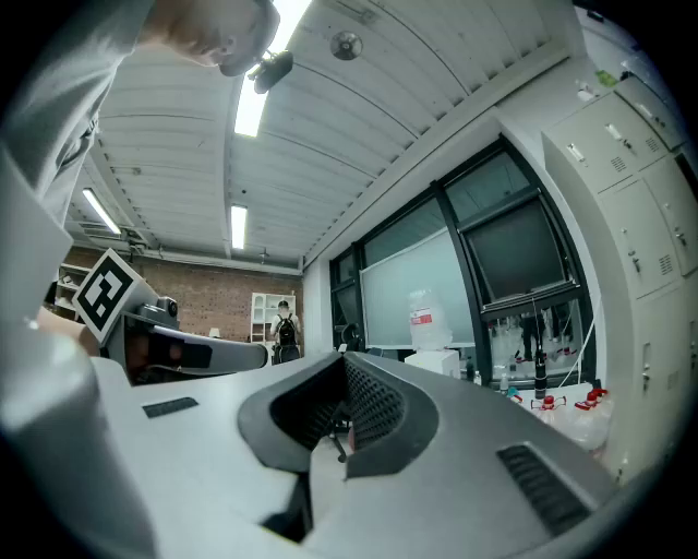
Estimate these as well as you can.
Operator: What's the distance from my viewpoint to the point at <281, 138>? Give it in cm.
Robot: about 134 centimeters
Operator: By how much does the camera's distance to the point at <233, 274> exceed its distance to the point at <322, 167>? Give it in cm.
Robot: about 171 centimeters
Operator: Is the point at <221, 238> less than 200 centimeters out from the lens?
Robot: no
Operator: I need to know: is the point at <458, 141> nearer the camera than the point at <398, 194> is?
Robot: yes
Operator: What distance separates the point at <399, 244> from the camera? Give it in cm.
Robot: about 228 centimeters
